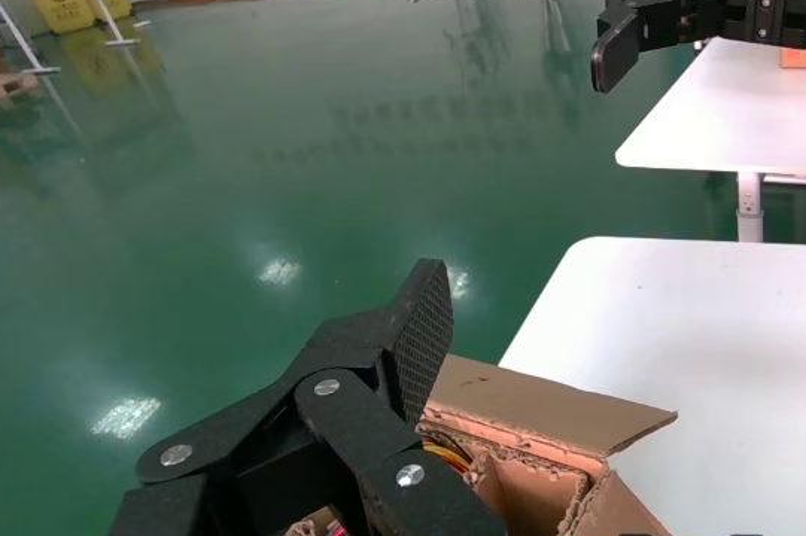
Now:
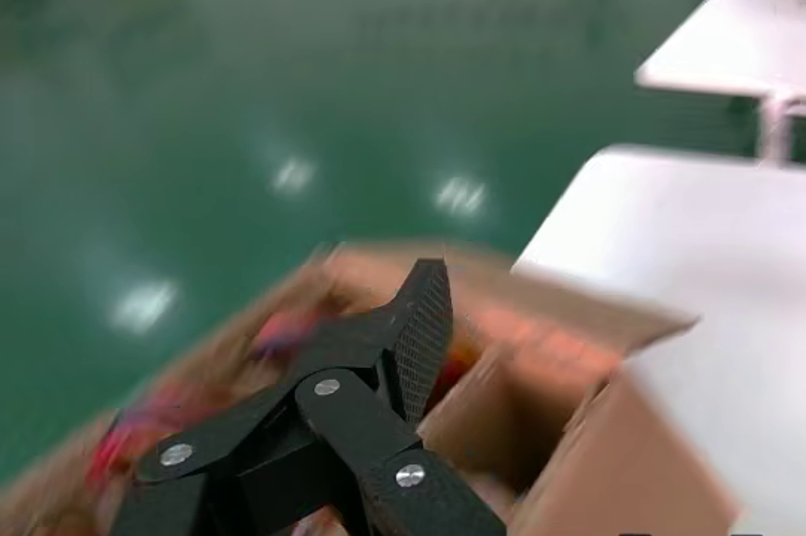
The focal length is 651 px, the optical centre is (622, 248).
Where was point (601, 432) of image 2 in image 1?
[589, 535]
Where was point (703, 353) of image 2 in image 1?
[693, 435]
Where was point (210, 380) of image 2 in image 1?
hidden
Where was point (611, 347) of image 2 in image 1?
[596, 446]
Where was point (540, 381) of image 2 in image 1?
[528, 484]
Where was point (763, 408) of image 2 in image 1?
[756, 488]
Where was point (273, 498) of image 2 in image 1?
on the gripper
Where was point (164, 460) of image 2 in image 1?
on the gripper
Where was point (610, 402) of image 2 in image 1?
[596, 503]
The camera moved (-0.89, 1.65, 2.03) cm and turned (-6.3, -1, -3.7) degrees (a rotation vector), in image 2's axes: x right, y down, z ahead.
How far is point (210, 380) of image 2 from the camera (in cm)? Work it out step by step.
In image 1: hidden, so can't triangulate
Depth by eye ≈ 40.1 cm
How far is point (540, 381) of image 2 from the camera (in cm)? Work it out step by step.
In image 1: (528, 484)
Lens distortion: small
With the camera's turn undone = (528, 484) rotated by (6.3, 1, 3.7) degrees = (530, 400)
Disparity in y = 400 - 381 = 19 px
Pixels from centre = 400 - 248 = 152 px
Depth = (focal length × move down - pixels from centre × move ahead) / disparity = (651 × 1.65 - 152 × 2.03) / 19 = (1074.15 - 308.56) / 19 = 765.59 / 19 = 40.3 cm
